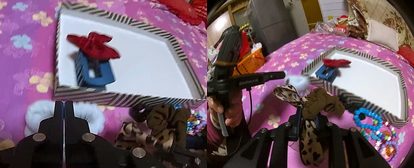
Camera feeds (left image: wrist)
The estimated distance from the striped-rimmed white tray at [116, 98] to the red fabric bow at [93, 45] is 87 mm.
From the spot at [183, 149] to the spot at [174, 154] it is 11 mm.
Out of the red fabric bow at [93, 45] and the spot at [200, 45], the one further from the camera is the spot at [200, 45].
The distance from the camera to the striped-rimmed white tray at [116, 98] is 224 mm.
